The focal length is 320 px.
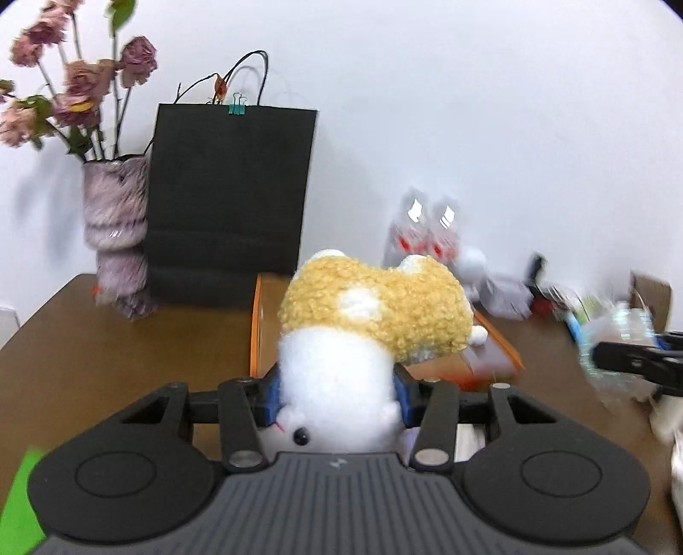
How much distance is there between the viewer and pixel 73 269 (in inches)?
20.52

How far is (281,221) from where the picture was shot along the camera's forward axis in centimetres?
46.0

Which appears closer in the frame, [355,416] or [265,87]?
[355,416]

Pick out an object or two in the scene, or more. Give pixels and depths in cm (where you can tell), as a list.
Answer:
- brown table [107, 350]: 34.0 cm
- cardboard box [261, 325]
- black paper bag [229, 197]: 43.5 cm
- plush toy [367, 308]: 12.1 cm

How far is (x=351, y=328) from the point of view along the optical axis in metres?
0.117

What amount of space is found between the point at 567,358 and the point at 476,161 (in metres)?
0.433

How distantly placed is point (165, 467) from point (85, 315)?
0.514 m

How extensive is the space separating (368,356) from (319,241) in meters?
0.503

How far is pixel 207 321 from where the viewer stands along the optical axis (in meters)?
0.455

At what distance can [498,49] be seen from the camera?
0.465 m

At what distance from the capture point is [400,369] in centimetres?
12.0

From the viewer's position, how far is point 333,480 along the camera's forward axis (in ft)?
0.175

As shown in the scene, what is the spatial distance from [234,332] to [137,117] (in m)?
0.437

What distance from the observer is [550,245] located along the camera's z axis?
0.682m

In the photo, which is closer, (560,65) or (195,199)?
(195,199)

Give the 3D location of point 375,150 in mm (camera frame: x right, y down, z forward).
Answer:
(57, -248, 539)

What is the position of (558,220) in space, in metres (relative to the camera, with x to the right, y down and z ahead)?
(0.535, -0.167, 0.654)

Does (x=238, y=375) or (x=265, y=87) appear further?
(x=265, y=87)
